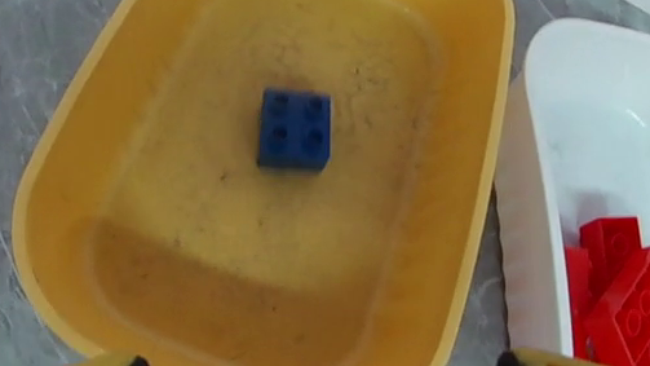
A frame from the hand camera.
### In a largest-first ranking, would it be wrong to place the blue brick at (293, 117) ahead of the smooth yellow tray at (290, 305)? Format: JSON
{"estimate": "yes"}

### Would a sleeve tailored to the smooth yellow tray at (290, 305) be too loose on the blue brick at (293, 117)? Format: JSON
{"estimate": "yes"}

